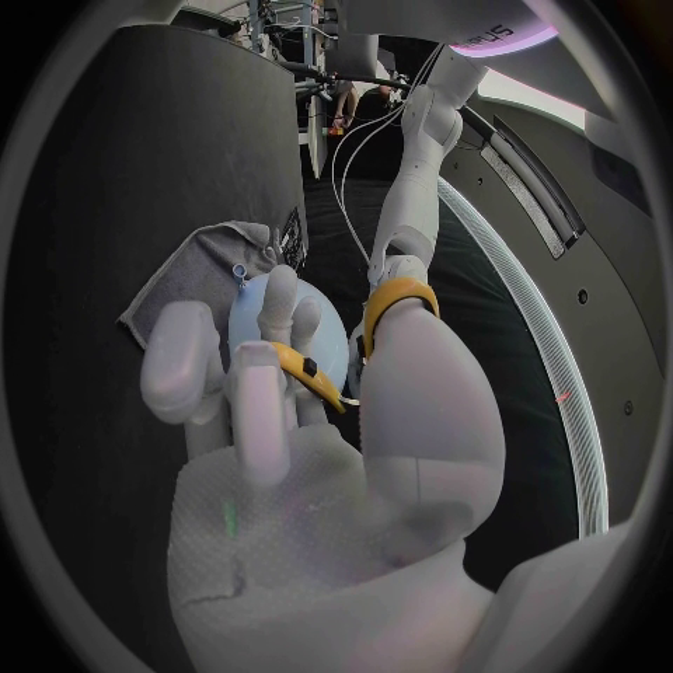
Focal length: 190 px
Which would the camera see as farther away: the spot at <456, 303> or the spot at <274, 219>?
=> the spot at <456, 303>
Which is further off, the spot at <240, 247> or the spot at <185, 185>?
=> the spot at <240, 247>
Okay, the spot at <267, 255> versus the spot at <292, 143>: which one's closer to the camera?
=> the spot at <267, 255>
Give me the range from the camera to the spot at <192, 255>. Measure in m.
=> 0.17m
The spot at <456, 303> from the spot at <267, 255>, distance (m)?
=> 1.23m
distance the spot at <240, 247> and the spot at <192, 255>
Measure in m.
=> 0.11m
